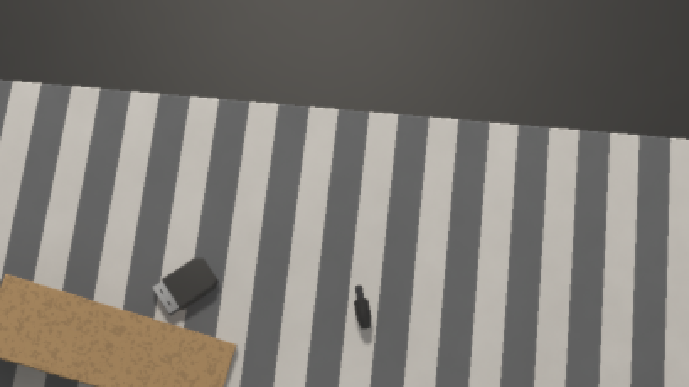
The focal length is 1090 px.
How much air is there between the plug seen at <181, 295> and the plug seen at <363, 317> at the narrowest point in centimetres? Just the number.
10.0
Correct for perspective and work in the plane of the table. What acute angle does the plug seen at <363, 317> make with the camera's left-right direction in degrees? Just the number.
81
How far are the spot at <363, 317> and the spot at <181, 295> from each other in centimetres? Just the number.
13.3
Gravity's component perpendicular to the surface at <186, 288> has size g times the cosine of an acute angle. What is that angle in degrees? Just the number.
1
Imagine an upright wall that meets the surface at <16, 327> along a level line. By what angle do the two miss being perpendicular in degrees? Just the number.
14
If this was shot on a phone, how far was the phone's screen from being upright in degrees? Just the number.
70
